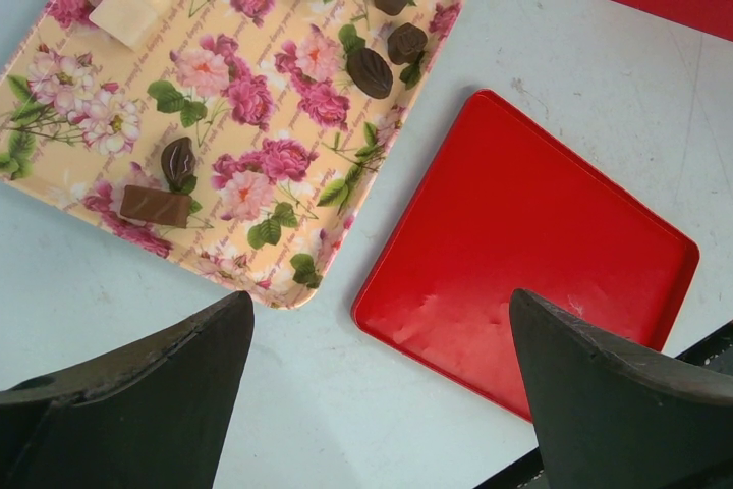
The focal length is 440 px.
**A hand reaching in from which edge of the photo is less likely to knock the brown bar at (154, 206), right or left?**
right

**Suppose the gripper grabbed at its current spot and missed the brown bar; from the camera's view, was the miss to the left or right of the brown bar?**
right

